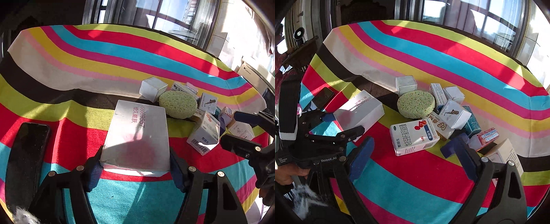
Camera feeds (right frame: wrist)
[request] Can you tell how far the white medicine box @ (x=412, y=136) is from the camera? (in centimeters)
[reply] ~14.7 cm
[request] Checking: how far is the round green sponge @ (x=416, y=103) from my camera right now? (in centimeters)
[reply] ~20.7 cm
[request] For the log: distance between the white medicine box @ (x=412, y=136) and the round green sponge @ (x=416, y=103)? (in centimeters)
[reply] ~7.7 cm
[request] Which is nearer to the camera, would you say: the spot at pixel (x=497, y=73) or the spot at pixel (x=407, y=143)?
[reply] The spot at pixel (x=407, y=143)
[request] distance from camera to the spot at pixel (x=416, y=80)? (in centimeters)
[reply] ~29.9 cm
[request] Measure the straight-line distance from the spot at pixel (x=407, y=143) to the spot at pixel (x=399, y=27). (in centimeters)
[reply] ~47.8 cm
